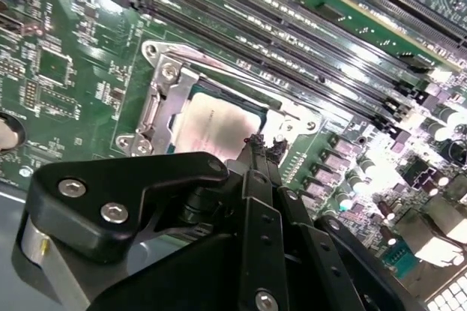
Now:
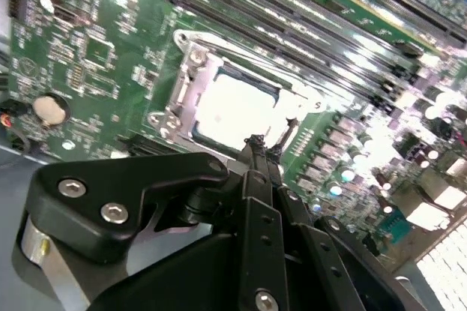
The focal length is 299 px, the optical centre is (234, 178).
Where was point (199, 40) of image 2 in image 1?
[171, 52]
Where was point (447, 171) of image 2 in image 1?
[460, 200]
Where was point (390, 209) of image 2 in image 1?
[394, 241]
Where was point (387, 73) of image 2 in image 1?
[390, 90]
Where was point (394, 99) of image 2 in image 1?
[399, 119]
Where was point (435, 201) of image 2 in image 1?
[447, 235]
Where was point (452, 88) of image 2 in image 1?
[464, 106]
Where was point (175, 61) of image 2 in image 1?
[144, 77]
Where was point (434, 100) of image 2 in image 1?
[444, 121]
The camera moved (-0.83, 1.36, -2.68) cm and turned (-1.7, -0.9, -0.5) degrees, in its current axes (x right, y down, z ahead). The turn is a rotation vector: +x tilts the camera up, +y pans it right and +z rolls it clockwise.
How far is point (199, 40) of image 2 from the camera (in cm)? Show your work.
Same point in image 1: (171, 52)
Lens distortion: small
With the camera's turn undone = (171, 52) rotated by (1.7, 0.9, 0.5) degrees = (176, 41)
Disparity in x = 176 - 199 = -23 px
Pixels from centre = 176 - 234 = -58 px
Depth = (focal length * move right - pixels from centre * move ahead) / disparity = (299 * (-0.83) - (-58) * (-2.68)) / (-23) = (-248.17 - 155.44) / (-23) = -403.61 / (-23) = 17.5 cm
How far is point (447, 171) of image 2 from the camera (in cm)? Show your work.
Same point in image 1: (460, 200)
Lens distortion: small
With the camera's turn undone = (460, 200) rotated by (1.7, 0.9, 0.5) degrees = (467, 193)
Disparity in y = 193 - 171 = 22 px
Pixels from centre = 193 - 178 = 15 px
Depth = (focal length * move down - pixels from centre * move ahead) / disparity = (299 * 1.36 - 15 * (-2.68)) / 22 = (406.64 - (-40.2)) / 22 = 446.84 / 22 = 20.3 cm
